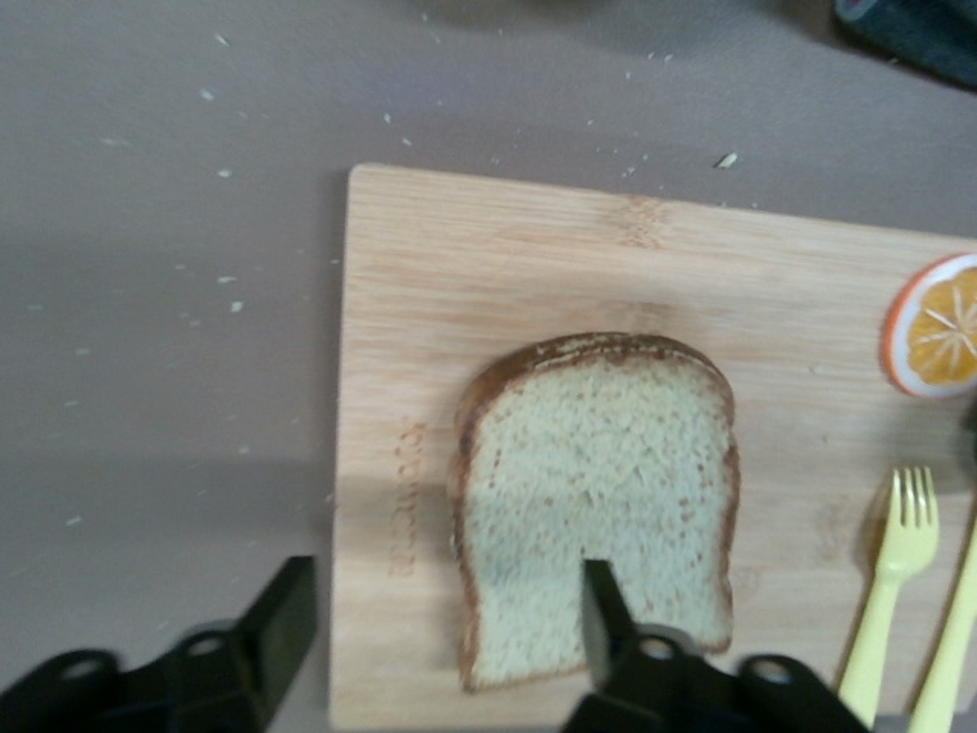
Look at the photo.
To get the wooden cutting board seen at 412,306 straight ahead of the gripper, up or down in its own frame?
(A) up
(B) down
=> (A) up
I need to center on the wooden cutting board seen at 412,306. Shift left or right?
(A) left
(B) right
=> (A) left
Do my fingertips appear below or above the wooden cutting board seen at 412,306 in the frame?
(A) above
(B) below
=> (B) below
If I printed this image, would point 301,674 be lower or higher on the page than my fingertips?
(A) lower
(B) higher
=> (A) lower
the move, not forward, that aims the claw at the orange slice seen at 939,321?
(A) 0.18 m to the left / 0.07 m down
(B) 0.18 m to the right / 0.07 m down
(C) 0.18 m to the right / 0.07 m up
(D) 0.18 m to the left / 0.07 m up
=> (C) 0.18 m to the right / 0.07 m up
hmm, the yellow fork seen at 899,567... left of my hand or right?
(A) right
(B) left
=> (A) right
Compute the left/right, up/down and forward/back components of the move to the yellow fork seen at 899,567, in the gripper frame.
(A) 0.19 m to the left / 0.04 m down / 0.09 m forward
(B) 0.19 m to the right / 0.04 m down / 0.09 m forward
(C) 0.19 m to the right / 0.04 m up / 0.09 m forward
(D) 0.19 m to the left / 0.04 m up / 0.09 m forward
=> (B) 0.19 m to the right / 0.04 m down / 0.09 m forward
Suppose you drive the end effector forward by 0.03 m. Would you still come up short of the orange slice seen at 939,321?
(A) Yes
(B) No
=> (A) Yes
